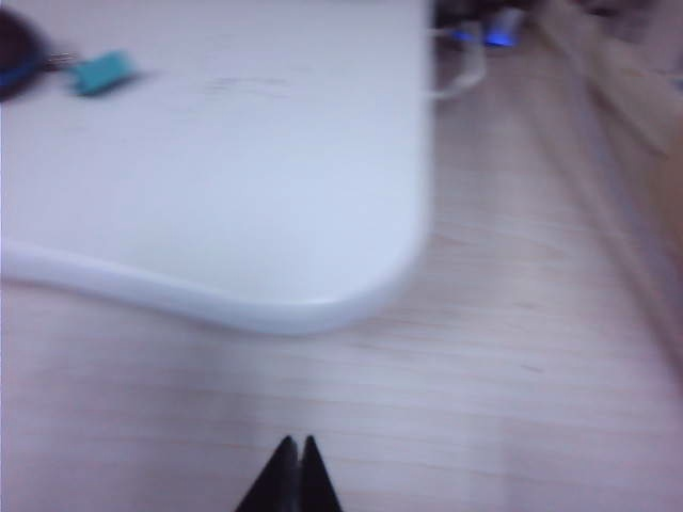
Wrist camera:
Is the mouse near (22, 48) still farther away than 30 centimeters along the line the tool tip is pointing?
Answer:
Nope.
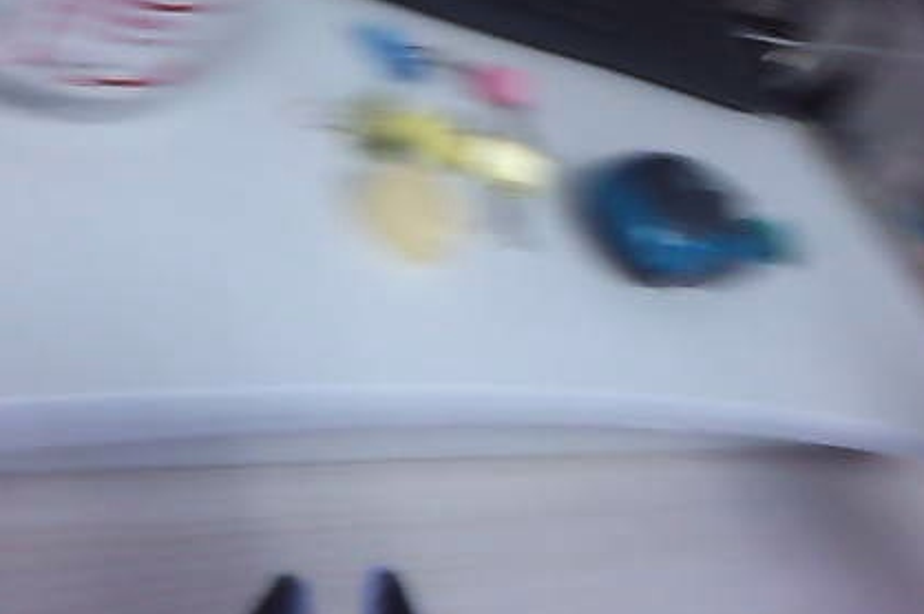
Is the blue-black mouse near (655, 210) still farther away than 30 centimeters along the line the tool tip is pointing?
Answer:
Nope.
